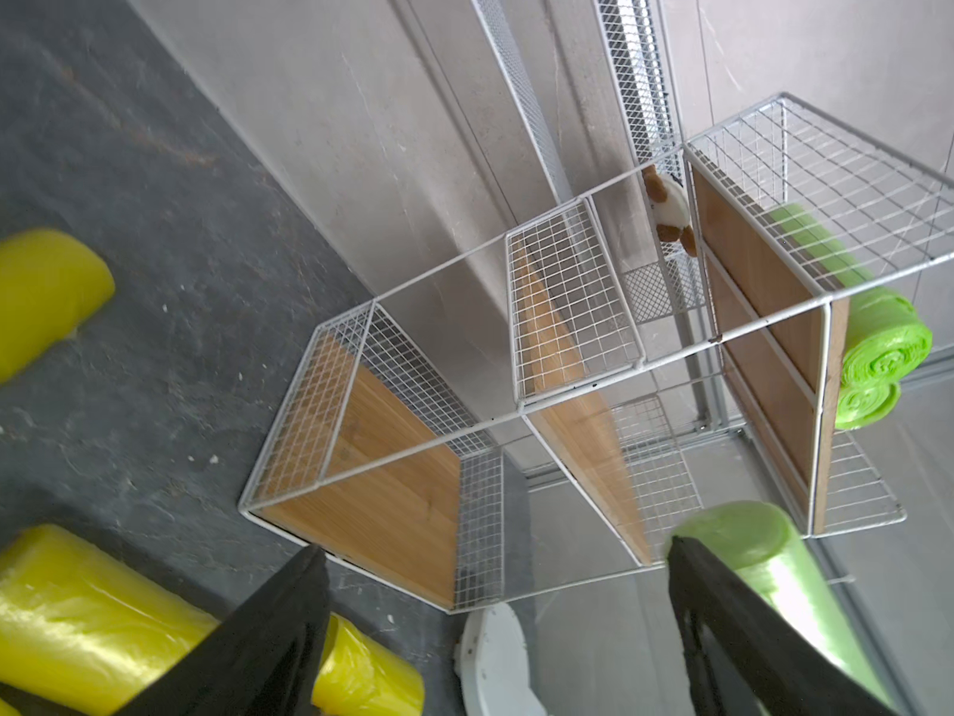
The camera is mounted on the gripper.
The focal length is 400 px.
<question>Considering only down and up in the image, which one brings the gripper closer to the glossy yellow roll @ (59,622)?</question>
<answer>down</answer>
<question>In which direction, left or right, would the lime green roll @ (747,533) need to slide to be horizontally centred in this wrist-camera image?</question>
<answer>left</answer>
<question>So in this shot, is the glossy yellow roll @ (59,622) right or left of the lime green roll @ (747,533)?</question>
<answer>left</answer>
